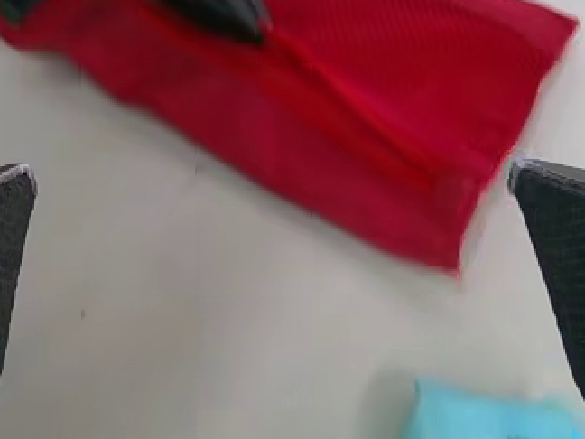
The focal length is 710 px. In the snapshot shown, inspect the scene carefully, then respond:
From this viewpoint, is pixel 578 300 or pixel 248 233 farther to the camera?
pixel 248 233

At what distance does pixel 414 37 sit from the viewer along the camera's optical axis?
0.32 m

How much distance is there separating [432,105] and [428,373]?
0.12 meters

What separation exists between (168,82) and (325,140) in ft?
0.21

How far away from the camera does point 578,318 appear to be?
0.09 m

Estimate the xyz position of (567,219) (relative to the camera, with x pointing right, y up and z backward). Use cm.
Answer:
(3.4, 0.0, -9.4)

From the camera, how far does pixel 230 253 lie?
0.23 m

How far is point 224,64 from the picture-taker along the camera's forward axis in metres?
0.28

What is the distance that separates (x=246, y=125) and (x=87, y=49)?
75 millimetres

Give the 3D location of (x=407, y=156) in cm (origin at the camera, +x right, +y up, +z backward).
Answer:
(4.1, 2.4, -26.6)

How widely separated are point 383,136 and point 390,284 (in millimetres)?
61

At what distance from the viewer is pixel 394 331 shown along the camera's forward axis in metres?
0.22

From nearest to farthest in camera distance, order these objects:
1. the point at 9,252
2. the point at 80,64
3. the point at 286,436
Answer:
the point at 9,252 < the point at 286,436 < the point at 80,64

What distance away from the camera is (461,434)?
7.44 inches

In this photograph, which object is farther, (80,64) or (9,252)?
(80,64)

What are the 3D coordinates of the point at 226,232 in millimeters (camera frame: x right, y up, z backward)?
(-22, -4, -236)

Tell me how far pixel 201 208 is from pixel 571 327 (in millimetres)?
160

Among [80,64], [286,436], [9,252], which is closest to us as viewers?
[9,252]

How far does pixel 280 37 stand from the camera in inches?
11.44

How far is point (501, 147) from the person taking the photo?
0.28m

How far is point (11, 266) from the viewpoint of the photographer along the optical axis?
8.8 cm

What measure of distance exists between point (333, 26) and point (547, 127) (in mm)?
99

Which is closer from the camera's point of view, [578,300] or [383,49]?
[578,300]
